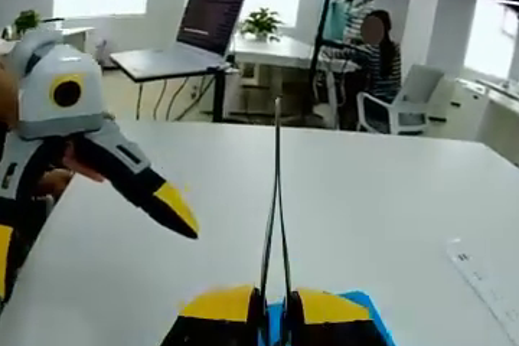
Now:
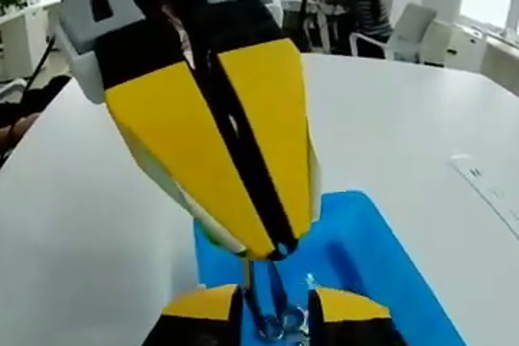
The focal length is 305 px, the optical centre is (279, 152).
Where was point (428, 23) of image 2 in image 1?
[435, 85]
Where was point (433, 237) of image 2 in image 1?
[418, 318]
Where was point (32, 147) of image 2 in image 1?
[67, 216]
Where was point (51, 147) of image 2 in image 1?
[86, 219]
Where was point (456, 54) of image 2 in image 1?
[459, 106]
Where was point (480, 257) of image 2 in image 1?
[457, 334]
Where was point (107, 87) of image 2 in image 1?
moved
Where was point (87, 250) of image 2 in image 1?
[134, 324]
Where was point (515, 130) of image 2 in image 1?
[507, 205]
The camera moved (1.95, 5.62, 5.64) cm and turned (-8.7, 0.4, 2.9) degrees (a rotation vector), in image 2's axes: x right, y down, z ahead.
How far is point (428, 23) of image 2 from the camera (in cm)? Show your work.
Same point in image 1: (435, 85)
Lens distortion: too large to triangulate
Estimated depth ≈ 182.4 cm
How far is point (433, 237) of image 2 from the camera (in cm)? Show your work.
Same point in image 1: (418, 318)
Lens distortion: too large to triangulate
Estimated depth ≈ 25.0 cm
